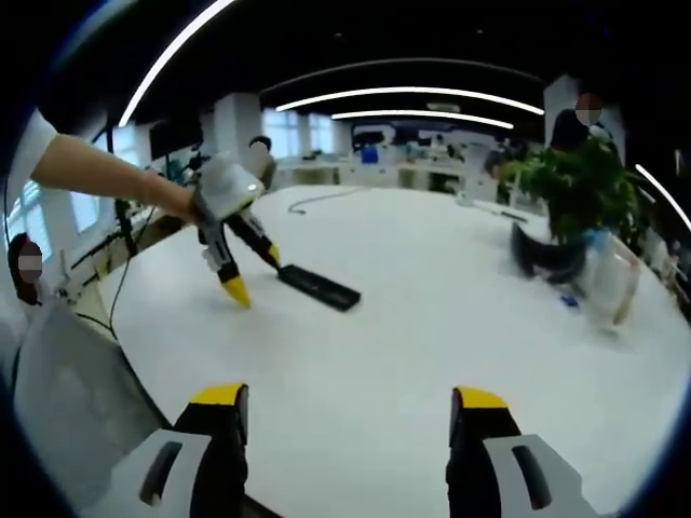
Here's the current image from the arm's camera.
which of point [362, 469] and point [484, 397] does the camera see from farther away
Reply in plain English.
Answer: Point [362, 469], by depth.
What's the distance to point [239, 149] from the camera position? Reply in plain English.
Answer: Roughly 2815 mm.
I'd like the distance from the camera to point [308, 198]. Reply in plain English.
Answer: Estimated at 928 mm.
How far away does point [302, 398] sit from the point where this was shot? Reply in plain English.
Answer: Around 190 mm.
What is the depth value of point [393, 178]? Reply in plain English.
Answer: Close to 2403 mm.
Please tell me the depth of point [207, 181] as seen from the camera. Reply in plain English.
Answer: Approximately 223 mm.
Can you measure point [207, 181] to point [302, 398]? Reply in plain English.
Answer: Approximately 264 mm.
